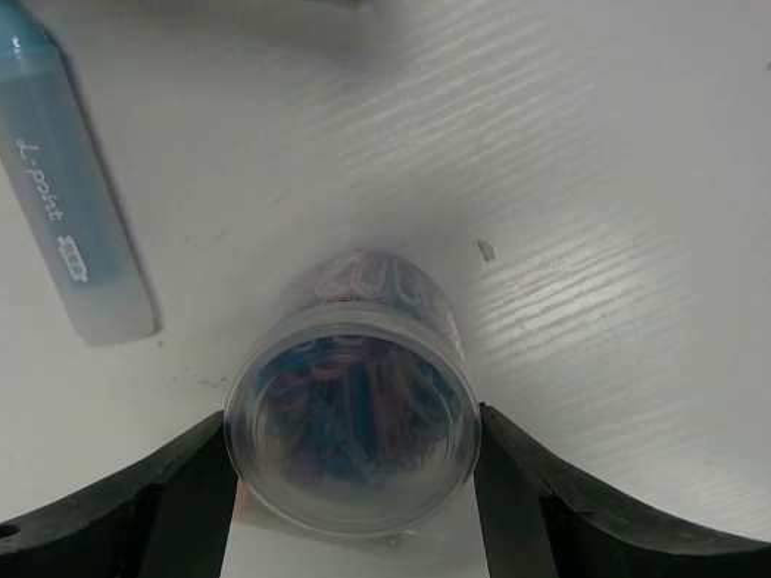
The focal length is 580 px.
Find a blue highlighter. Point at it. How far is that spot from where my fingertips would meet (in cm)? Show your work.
Where the fingertips would meet: at (356, 420), depth: about 14.9 cm
Blue highlighter: at (12, 62), depth: about 14.1 cm
Ahead = object depth - fingertip depth = 14.1 - 14.9 = -0.8 cm
Right of the fingertips: about -8.4 cm
Down from the fingertips: about -8.9 cm
Straight-line distance = sqrt(ahead^2 + right^2 + down^2) = sqrt((-0.8)^2 + (-8.4)^2 + (-8.9)^2) = 12.3 cm
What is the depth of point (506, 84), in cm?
15.1
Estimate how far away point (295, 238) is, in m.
0.168
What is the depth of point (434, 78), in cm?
15.1
